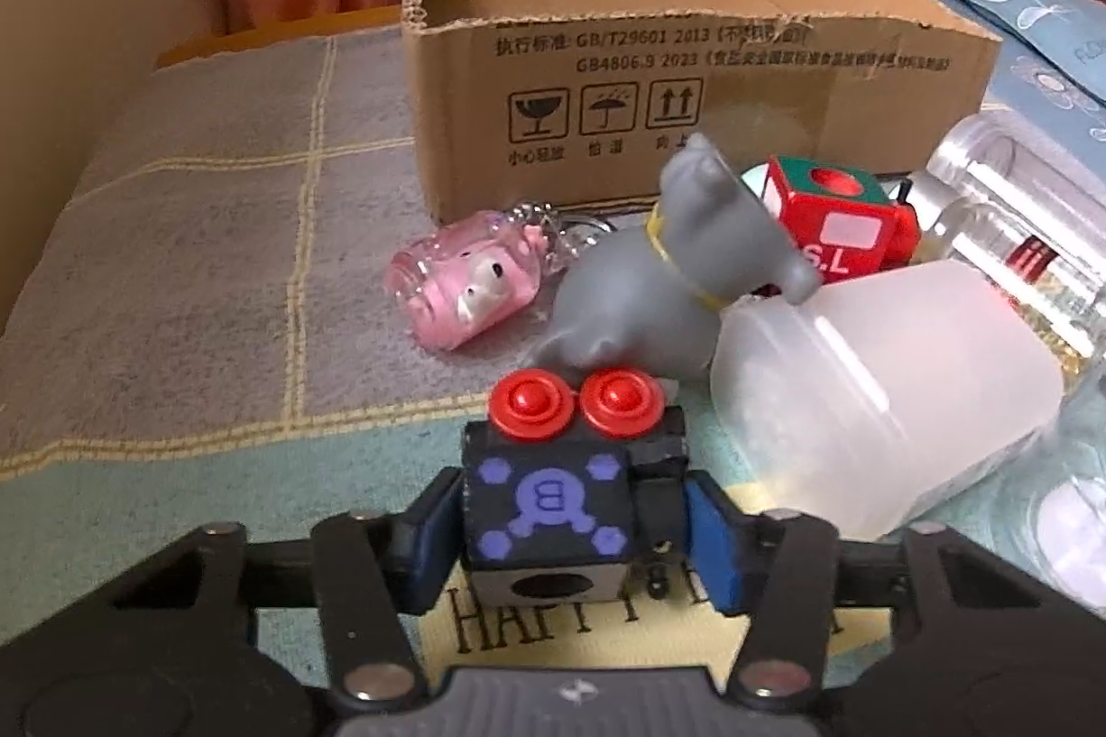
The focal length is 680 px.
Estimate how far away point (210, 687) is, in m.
0.053
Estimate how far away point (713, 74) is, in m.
0.221
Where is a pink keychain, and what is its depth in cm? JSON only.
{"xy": [472, 274], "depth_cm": 19.3}
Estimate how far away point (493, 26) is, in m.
0.187
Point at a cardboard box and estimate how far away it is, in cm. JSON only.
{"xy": [572, 41], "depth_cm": 19.9}
